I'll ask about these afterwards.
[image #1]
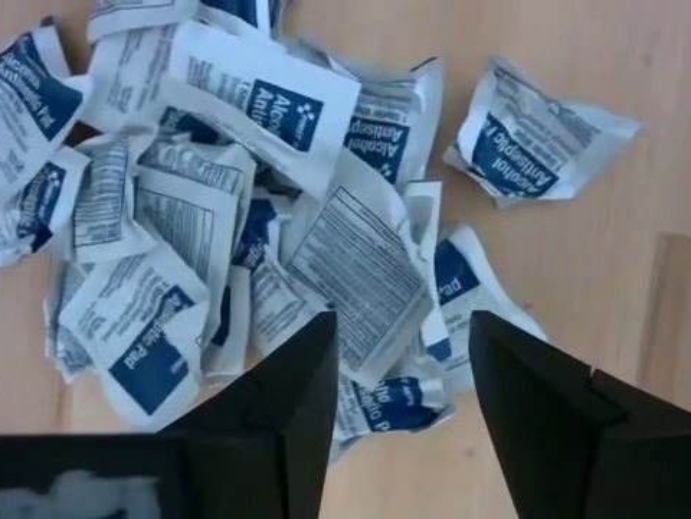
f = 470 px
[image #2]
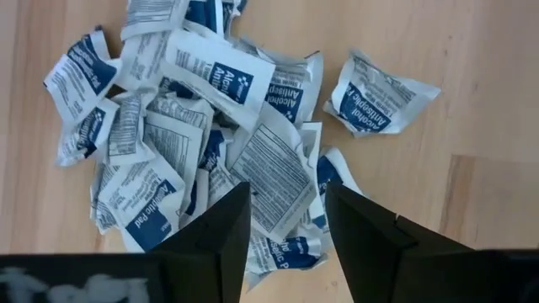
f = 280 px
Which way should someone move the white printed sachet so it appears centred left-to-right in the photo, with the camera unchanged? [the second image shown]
Left.
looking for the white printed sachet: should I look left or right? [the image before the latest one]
Right.
